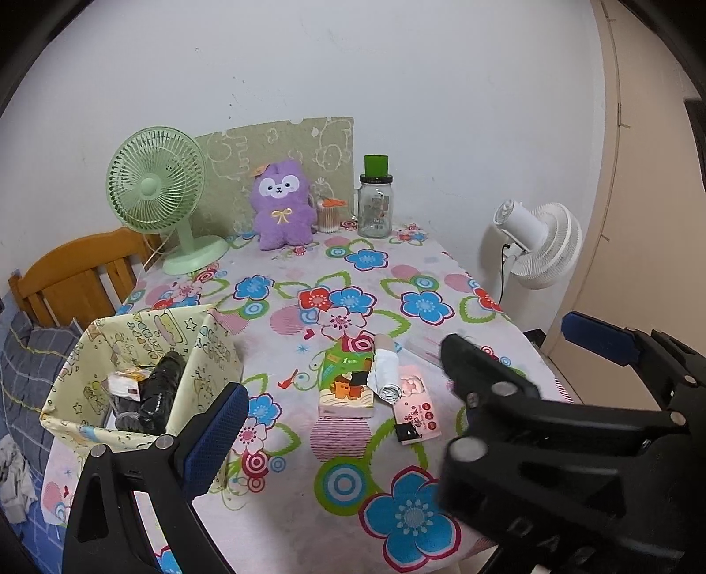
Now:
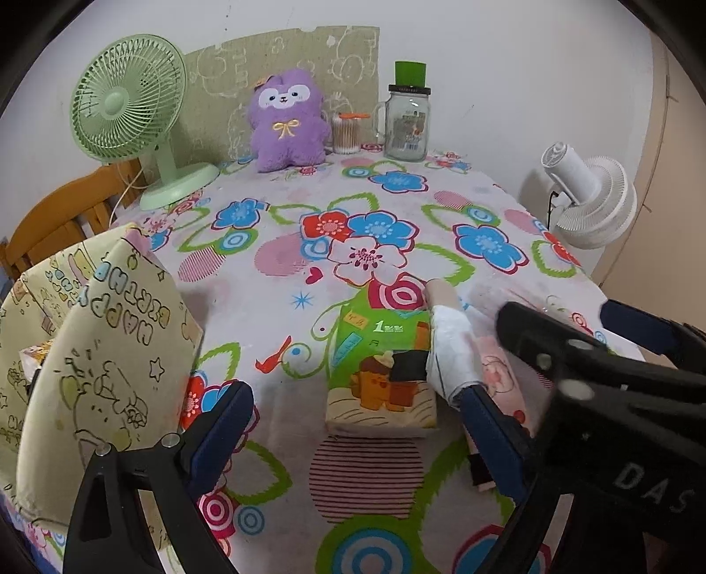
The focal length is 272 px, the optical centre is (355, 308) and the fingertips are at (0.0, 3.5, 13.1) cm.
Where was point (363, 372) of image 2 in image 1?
[336, 382]
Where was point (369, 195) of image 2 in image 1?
[344, 274]
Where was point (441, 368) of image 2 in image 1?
[377, 380]
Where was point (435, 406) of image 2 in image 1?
[373, 397]
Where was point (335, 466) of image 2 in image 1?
[324, 432]
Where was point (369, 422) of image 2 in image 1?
[339, 404]
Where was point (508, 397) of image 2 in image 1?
[420, 396]
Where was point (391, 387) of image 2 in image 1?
[350, 388]
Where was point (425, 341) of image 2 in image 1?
[368, 367]
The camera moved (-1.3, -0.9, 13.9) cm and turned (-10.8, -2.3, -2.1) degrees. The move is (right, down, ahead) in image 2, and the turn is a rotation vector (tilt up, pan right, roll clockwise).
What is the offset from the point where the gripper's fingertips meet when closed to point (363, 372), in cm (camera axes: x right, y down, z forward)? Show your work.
Same point in image 1: (336, 382)
Lens distortion: small
Corrected for the turn = (336, 382) rotated by (10.8, 2.3, 2.1) degrees = (346, 328)
Shift in y = 328 - 372 = -44 px
Pixels from centre = 328 - 308 = 20 px
Depth = (focal length * move down - pixels from centre * move ahead) / shift = (272 * (-0.9) - 20 * 13.9) / (-44) = (-244.8 - 278) / (-44) = -522.8 / (-44) = 11.9 cm
Right of the camera = (x - centre x) * depth / focal length = (363 - 355) * 11.9 / 272 = 0.4 cm
Down from the camera = (y - centre y) * depth / focal length = (372 - 308) * 11.9 / 272 = 2.8 cm
Offset = (right, down, depth) - fingertips = (0.4, 2.8, 11.9) - (0.0, 3.5, 13.1) = (0.4, -0.7, -1.2) cm
Between the fingers? yes
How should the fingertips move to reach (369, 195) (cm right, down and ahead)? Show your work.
Same point in image 1: (344, 274)
Lens distortion: too large to triangulate
Estimated depth: about 31.5 cm
Right of the camera: about 1.7 cm
Down from the camera: about -13.9 cm
Offset = (right, down, depth) - fingertips = (1.7, -13.9, 31.5) - (0.0, 3.5, 13.1) = (1.7, -17.4, 18.4) cm
Between the fingers? no
